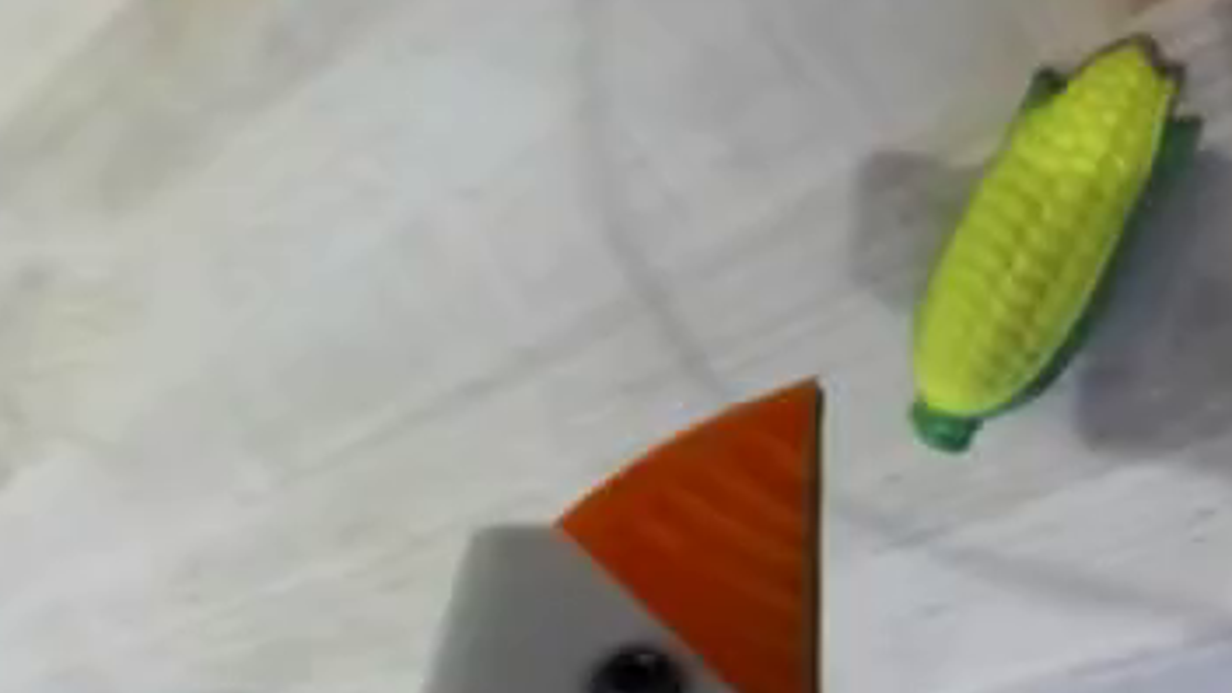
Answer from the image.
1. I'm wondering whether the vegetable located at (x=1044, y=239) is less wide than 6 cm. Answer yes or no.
yes
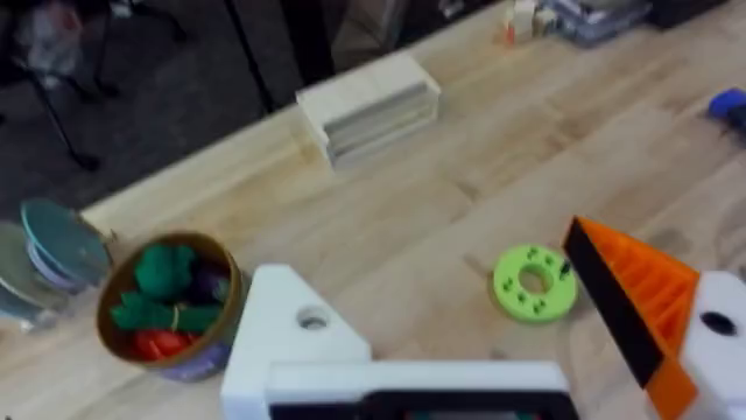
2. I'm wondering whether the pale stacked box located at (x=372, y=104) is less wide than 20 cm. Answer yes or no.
yes
